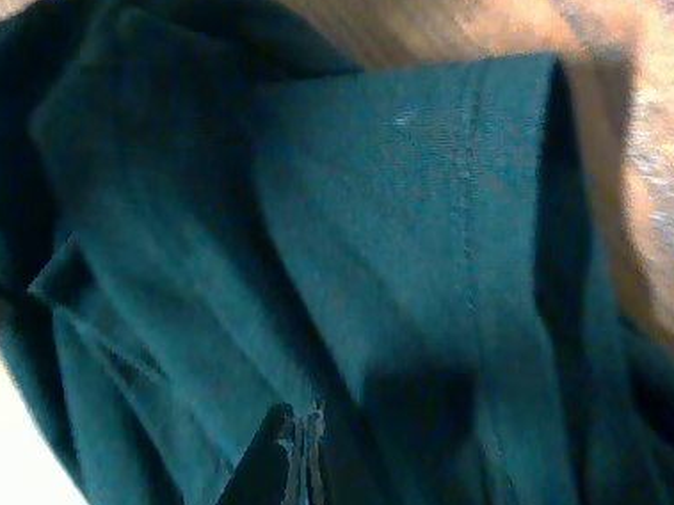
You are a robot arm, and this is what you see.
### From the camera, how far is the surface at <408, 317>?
It's roughly 4.7 inches from the lens.

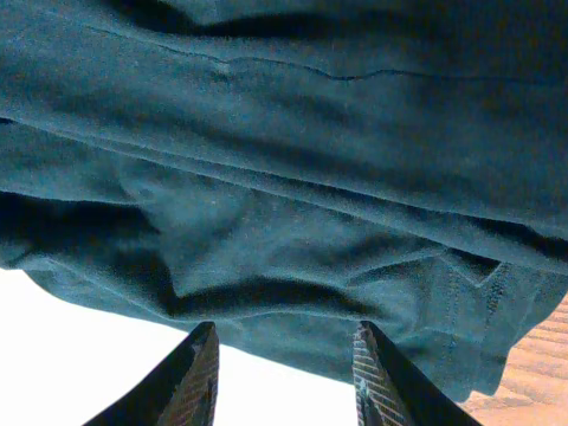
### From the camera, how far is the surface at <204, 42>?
It's roughly 4.5 inches from the lens.

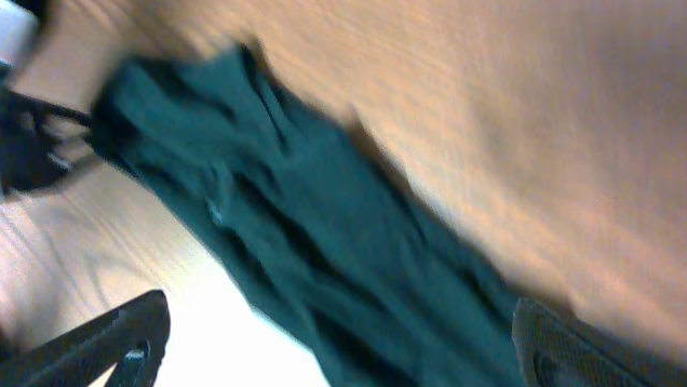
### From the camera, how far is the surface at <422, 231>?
It's roughly 9.1 inches from the lens.

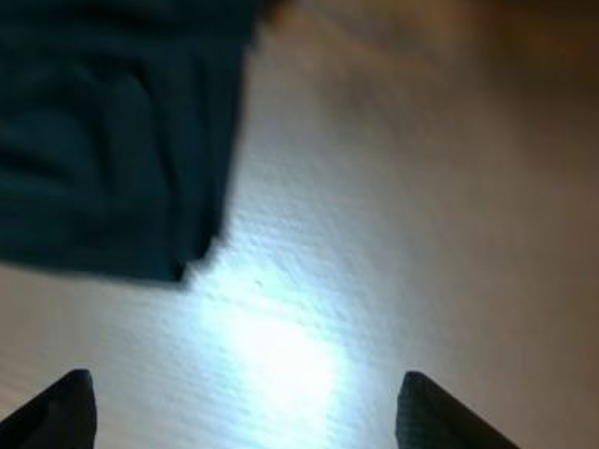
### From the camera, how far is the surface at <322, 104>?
It's roughly 6.3 inches from the lens.

